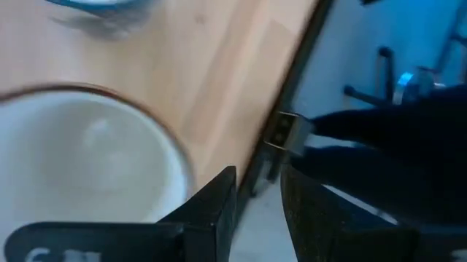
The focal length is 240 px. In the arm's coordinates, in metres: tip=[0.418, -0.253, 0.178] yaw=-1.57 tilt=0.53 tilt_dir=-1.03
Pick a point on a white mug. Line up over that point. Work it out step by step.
White mug: at (95, 163)
Where the gripper would land: (181, 140)
Gap right in the picture: about -0.078 m
Gap up in the picture: about -0.017 m
Picture right, in the arm's axes = (cos(yaw), sin(yaw)) = (cos(-1.57), sin(-1.57)) = (0.001, -1.000)
Picture up, in the arm's axes = (-sin(yaw), cos(yaw)) = (1.000, 0.001)
Move = gap right * picture right + gap up * picture up = -0.078 * (0.001, -1.000) + (-0.017) * (1.000, 0.001) = (-0.017, 0.078) m
Target = tip + move = (0.418, -0.253) + (-0.017, 0.078) = (0.401, -0.175) m
Length of the move = sqrt((-0.017)^2 + 0.078^2) = 0.080 m
Lined up already (within 0.02 m)? 0.080 >= 0.02, so no
